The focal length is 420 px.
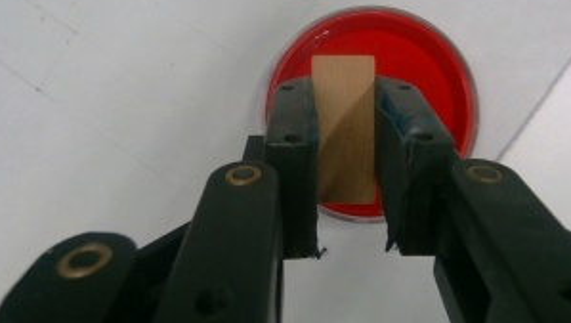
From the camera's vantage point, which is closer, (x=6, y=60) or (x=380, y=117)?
(x=380, y=117)

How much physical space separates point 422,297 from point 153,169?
12.1 cm

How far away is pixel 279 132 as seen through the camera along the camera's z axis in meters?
0.080

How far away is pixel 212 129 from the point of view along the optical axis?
0.175 m

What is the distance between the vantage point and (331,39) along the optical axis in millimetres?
151

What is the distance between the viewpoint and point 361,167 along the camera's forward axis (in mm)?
98

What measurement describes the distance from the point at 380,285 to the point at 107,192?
0.120 metres

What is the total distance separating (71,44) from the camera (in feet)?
0.612

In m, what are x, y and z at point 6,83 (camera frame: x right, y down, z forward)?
(-0.123, -0.035, 0.193)

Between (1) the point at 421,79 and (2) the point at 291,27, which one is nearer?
(1) the point at 421,79

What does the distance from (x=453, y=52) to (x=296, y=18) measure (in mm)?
64

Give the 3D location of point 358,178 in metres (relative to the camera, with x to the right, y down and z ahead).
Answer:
(0.017, 0.004, 0.098)

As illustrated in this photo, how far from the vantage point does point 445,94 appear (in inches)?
5.69

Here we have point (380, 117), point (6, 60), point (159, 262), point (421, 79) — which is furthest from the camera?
point (6, 60)

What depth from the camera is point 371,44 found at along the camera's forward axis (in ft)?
0.490

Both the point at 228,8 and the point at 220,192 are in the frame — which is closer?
the point at 220,192

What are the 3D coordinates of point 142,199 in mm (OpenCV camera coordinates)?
(-60, 16, 181)

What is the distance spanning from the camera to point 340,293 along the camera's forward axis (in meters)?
0.166

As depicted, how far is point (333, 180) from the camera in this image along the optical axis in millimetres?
98

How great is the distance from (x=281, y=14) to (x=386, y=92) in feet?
0.299

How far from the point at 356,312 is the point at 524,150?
0.298 ft

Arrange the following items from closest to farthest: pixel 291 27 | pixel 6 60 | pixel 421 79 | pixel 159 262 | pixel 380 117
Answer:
pixel 159 262 < pixel 380 117 < pixel 421 79 < pixel 291 27 < pixel 6 60
